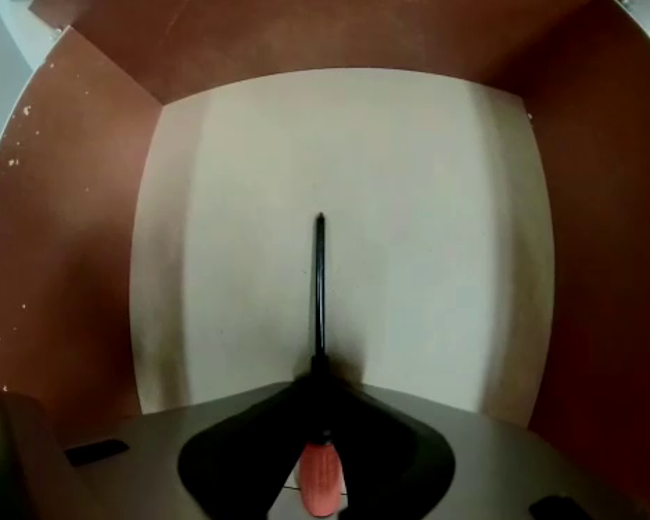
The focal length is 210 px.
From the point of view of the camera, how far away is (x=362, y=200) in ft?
0.38

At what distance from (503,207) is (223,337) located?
0.615 ft

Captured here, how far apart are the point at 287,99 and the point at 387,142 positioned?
0.232 ft

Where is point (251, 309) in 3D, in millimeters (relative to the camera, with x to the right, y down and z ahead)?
(-40, 26, 107)

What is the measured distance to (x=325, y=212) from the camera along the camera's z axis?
0.11 meters

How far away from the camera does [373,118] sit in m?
0.12

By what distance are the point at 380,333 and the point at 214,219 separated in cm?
11.3

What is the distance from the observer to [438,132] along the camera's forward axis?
116 mm

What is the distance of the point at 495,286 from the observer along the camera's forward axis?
4.14 inches

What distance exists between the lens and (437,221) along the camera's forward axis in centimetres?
11.2

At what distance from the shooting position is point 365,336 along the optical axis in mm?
105

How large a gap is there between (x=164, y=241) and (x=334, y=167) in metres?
0.11

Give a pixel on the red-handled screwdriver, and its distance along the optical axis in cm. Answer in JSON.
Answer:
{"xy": [319, 298], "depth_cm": 10.6}

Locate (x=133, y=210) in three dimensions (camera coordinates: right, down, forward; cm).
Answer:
(-13.0, -3.7, 11.3)

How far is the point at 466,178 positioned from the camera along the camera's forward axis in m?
0.11
